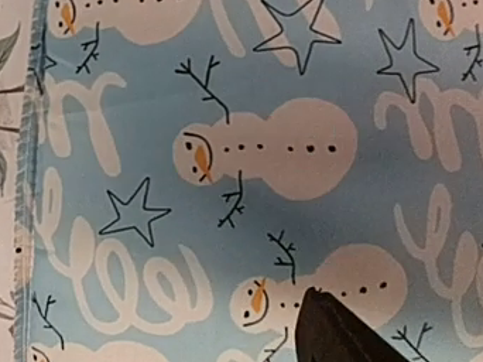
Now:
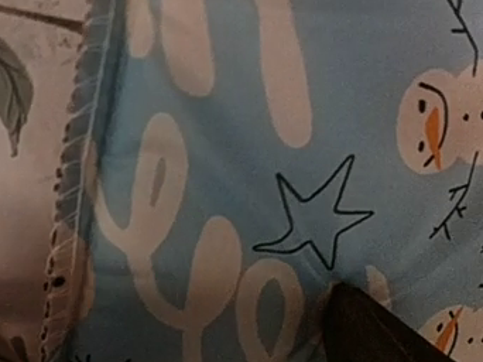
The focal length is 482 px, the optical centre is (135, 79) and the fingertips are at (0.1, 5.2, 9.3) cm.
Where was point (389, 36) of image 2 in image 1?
[157, 113]
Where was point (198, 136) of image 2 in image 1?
[66, 176]
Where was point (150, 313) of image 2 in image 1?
[56, 269]
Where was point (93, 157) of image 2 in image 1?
[29, 191]
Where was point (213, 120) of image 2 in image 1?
[72, 168]
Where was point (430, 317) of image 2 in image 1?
[239, 284]
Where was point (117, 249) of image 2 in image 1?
[39, 234]
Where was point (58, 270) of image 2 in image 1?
[18, 244]
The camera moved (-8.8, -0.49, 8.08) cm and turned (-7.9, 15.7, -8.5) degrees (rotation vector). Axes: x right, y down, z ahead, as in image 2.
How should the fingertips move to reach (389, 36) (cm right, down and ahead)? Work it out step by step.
Same point in image 1: (157, 113)
Lens distortion: noticeable, but triangulation still works here
Corrected for the turn = (157, 113) rotated by (7.9, -15.7, 8.5) degrees = (23, 39)
Shift in x = 23 - 389 = -366 px
Pixels from centre = 23 - 135 = -112 px
Depth = (focal length * move right - pixels from centre * move ahead) / shift = (482 * (-8.8) - (-112) * 8.08) / (-366) = (-4241.6 - (-904.96)) / (-366) = -3336.64 / (-366) = 9.1 cm
Right of the camera ~ 5.3 cm
Down from the camera ~ -0.9 cm
Offset = (right, down, depth) - fingertips = (5.3, -0.9, 9.1) - (0.1, 5.2, 9.3) = (5.2, -6.1, -0.2) cm
Is that point where the fingertips would close? no
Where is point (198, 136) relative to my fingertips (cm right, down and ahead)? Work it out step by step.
Same point in image 1: (66, 176)
Lens distortion: small
Corrected for the turn = (66, 176) rotated by (7.9, -15.7, 8.5) degrees = (-85, 91)
Shift in x = -85 - 198 = -283 px
Pixels from centre = -85 - 135 = -220 px
Depth = (focal length * move right - pixels from centre * move ahead) / shift = (482 * (-8.8) - (-220) * 8.08) / (-283) = (-4241.6 - (-1777.6)) / (-283) = -2464 / (-283) = 8.7 cm
Right of the camera = (x - centre x) * depth / focal length = (198 - 135) * 8.7 / 482 = 1.1 cm
Down from the camera = (y - centre y) * depth / focal length = (136 - 79) * 8.7 / 482 = 1.0 cm
Offset = (right, down, depth) - fingertips = (1.1, 1.0, 8.7) - (0.1, 5.2, 9.3) = (1.0, -4.2, -0.6) cm
Is that point where the fingertips would close? no
